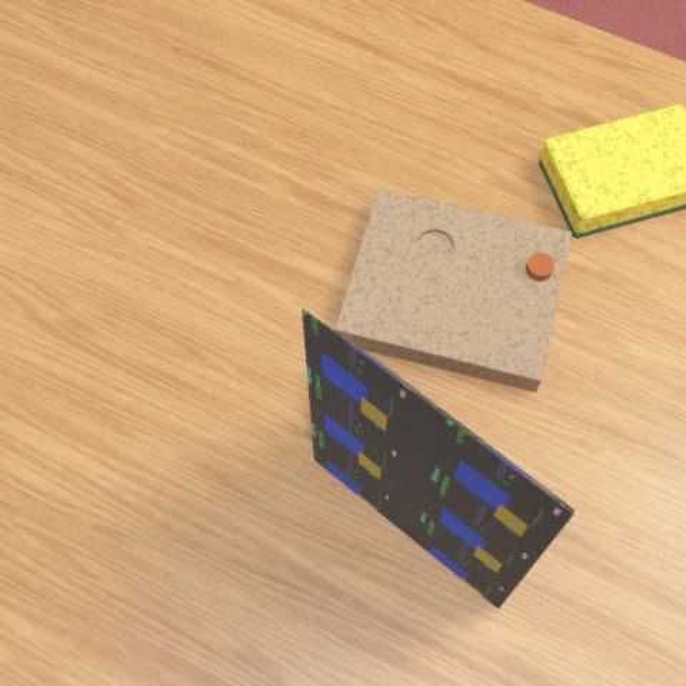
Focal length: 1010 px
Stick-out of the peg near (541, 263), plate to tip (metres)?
0.008
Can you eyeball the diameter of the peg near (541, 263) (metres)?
0.017
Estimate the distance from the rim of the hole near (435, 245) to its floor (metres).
0.003
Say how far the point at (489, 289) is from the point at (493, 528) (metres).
0.209
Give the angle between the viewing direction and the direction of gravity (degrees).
25
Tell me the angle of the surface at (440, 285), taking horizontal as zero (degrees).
0
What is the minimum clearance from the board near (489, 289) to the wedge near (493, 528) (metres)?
0.009
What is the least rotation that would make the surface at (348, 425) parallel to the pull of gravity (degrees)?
0
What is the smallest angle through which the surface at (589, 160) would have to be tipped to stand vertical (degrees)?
90
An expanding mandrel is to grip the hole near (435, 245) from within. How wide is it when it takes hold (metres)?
0.025
